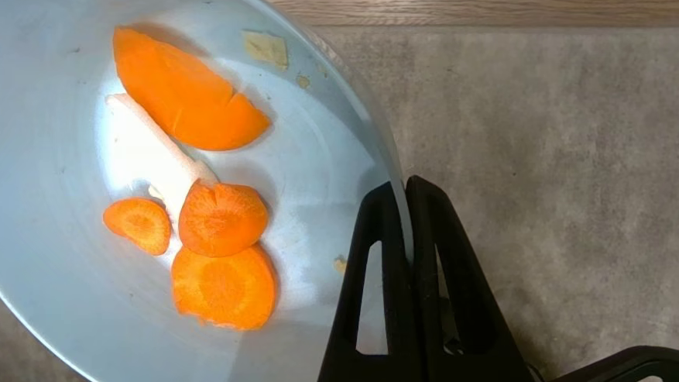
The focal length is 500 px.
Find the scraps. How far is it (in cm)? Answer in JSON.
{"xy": [207, 207], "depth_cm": 14.0}
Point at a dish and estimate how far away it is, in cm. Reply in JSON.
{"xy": [60, 130], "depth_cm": 13.9}
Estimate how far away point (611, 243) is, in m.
0.779
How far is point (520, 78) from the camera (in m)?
0.720
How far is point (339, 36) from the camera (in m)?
0.719
